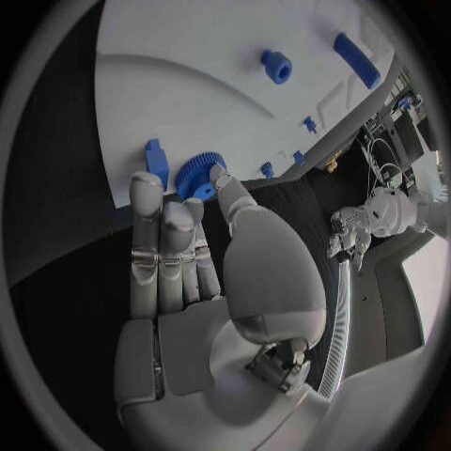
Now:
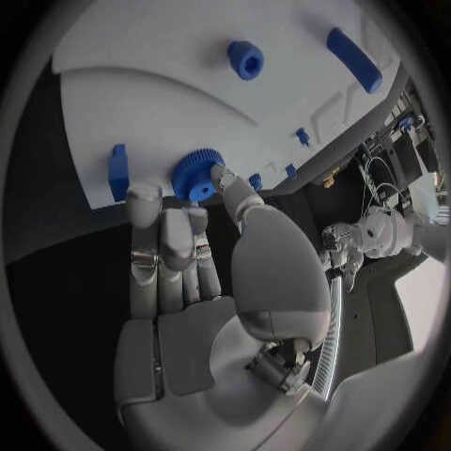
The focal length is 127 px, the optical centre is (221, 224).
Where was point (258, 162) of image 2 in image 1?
[270, 151]
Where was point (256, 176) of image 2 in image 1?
[268, 164]
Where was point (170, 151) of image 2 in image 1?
[197, 145]
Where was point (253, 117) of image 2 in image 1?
[271, 112]
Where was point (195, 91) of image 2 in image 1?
[225, 89]
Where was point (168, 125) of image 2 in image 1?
[199, 120]
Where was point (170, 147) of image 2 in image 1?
[198, 141]
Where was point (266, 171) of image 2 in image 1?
[276, 159]
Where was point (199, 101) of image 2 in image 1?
[227, 98]
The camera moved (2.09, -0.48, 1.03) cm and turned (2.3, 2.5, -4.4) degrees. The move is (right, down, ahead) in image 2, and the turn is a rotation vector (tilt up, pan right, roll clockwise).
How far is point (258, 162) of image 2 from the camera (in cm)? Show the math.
In image 1: (270, 151)
Lens distortion: too large to triangulate
Depth ≈ 17.7 cm
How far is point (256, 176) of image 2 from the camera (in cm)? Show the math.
In image 1: (268, 164)
Lens distortion: too large to triangulate
Depth ≈ 20.4 cm
